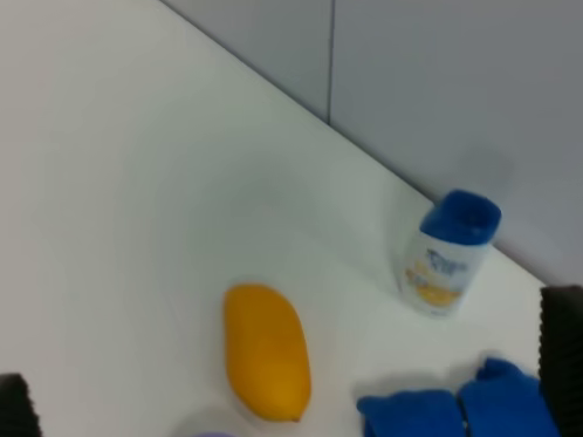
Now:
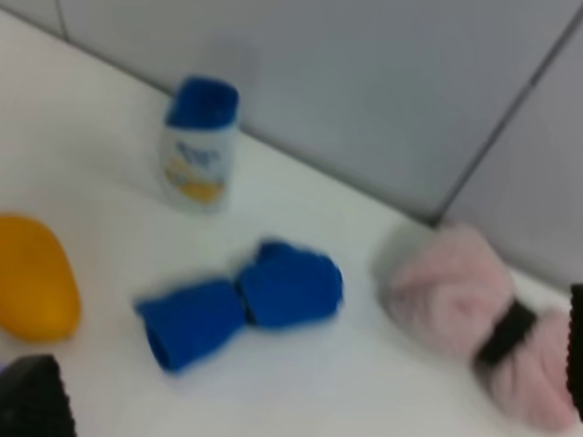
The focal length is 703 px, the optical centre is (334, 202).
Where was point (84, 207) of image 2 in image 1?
[323, 289]
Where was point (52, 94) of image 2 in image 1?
[310, 173]
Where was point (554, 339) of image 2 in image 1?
out of view
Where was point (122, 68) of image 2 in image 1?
[374, 156]
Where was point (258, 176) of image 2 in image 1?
[491, 286]
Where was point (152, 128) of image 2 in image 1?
[396, 220]
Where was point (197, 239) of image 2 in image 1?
[423, 341]
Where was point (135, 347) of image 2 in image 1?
out of view
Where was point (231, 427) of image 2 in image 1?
out of view
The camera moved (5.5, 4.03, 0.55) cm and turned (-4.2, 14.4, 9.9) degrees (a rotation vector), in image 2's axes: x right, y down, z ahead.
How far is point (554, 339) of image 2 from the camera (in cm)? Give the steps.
Match in image 1: out of view, so can't triangulate
Estimated depth ≈ 51.7 cm
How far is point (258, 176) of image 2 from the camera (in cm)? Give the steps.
Match in image 1: (491, 286)
Lens distortion: small
With the camera's turn undone = (491, 286) rotated by (4.2, -14.4, -9.9) degrees = (320, 220)
Disparity in x = 320 − 258 = 62 px
Pixels from centre = 320 − 334 = -14 px
Depth = (focal length × move right − pixels from centre × move ahead) / disparity = (703 × 5.5 − (-14) × 0.55) / 62 = (3866.5 − (-7.7)) / 62 = 3874.2 / 62 = 62.5 cm
